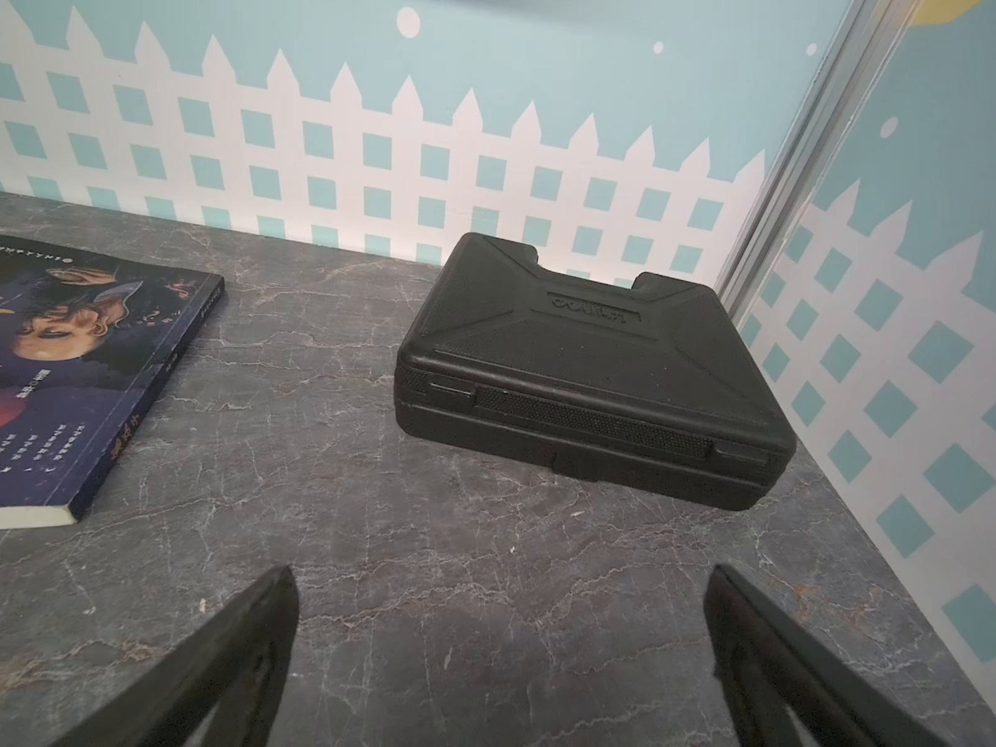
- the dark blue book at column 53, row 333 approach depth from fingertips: 7 in
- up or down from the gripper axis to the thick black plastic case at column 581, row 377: down
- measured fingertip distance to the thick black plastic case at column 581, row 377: 6 in
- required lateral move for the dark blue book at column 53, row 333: left
